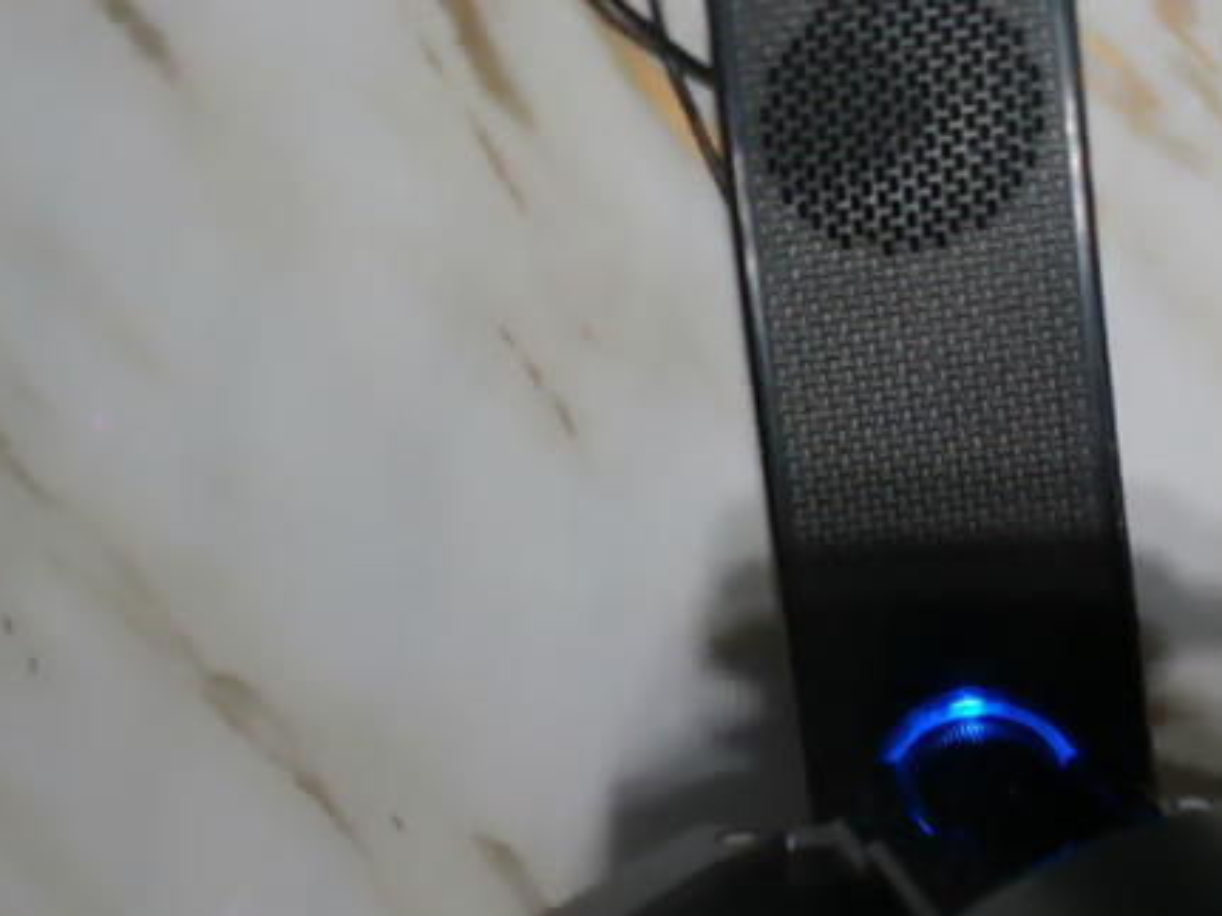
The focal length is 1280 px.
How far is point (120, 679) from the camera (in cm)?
28.6
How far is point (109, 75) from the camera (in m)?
0.274
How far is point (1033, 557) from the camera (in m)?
0.224
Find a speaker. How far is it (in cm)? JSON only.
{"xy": [903, 100], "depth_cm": 21.5}
